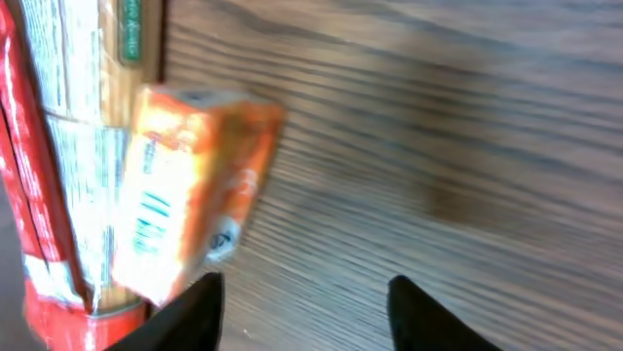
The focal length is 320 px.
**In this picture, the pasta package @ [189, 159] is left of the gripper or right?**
left

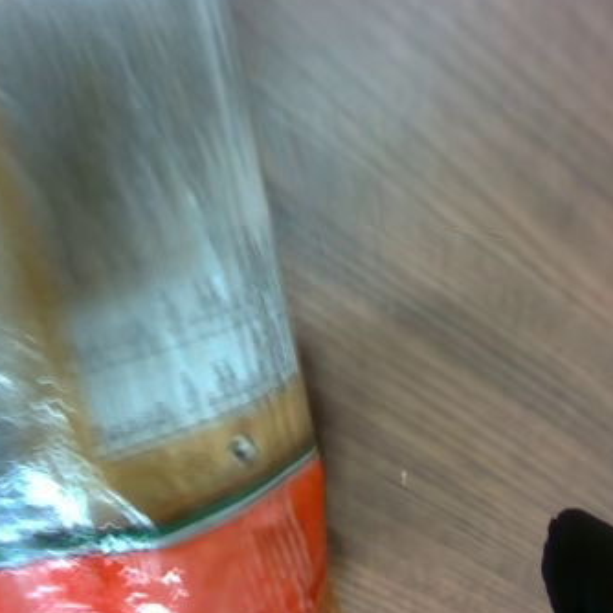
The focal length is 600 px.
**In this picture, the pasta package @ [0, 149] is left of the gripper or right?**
left

